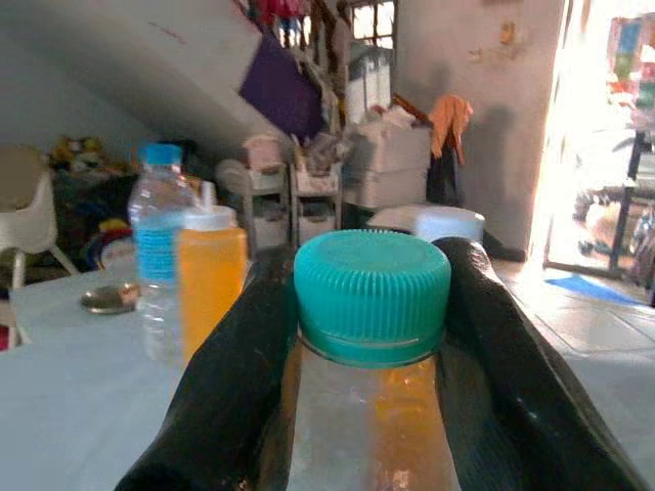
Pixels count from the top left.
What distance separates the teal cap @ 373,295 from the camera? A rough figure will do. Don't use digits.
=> Sixty-eight millimetres.
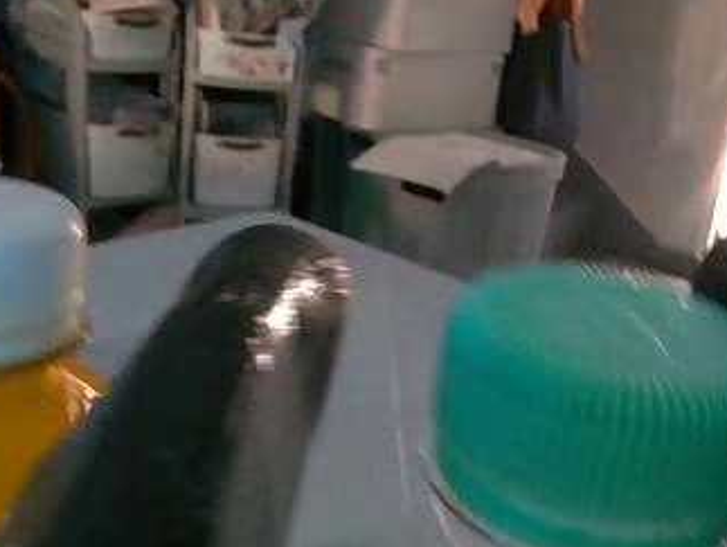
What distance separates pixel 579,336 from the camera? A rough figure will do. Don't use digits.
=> Eighty-two millimetres.
